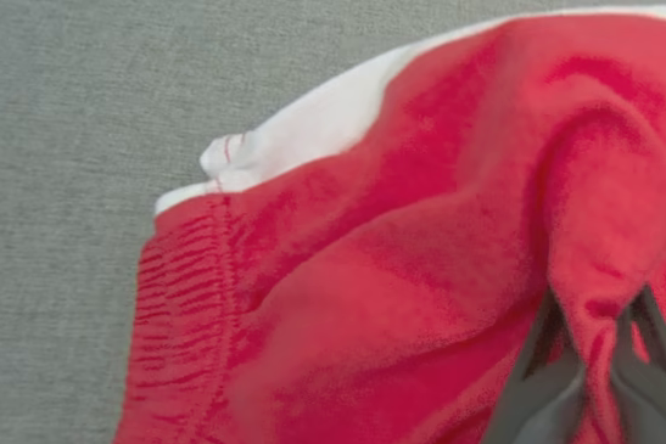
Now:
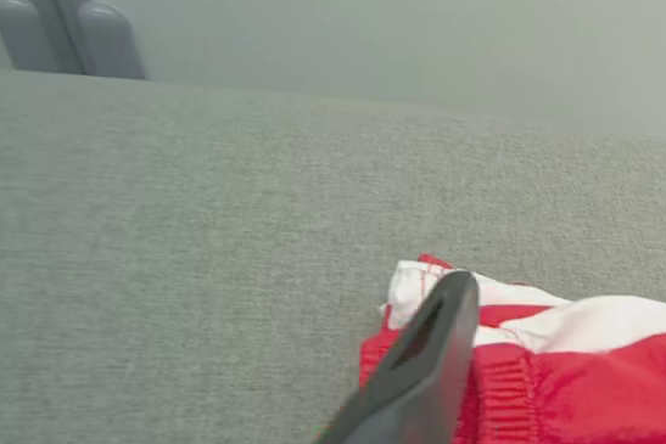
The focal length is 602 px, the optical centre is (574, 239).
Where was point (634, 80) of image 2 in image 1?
out of view
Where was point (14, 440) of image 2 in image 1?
[59, 262]
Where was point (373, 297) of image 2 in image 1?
hidden
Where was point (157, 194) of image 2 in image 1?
[197, 14]
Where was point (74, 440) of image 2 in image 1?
[121, 266]
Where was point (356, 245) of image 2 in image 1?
hidden
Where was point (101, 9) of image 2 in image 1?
out of view
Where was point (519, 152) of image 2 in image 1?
out of view
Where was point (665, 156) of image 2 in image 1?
out of view
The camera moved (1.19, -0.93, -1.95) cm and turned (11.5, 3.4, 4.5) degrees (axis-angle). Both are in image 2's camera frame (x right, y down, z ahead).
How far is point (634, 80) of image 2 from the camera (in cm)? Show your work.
In image 1: out of view, so can't triangulate
Estimated depth ≈ 66.6 cm
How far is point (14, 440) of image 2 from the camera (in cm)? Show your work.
In image 1: (59, 262)
Lens distortion: too large to triangulate
Estimated depth ≈ 18.2 cm
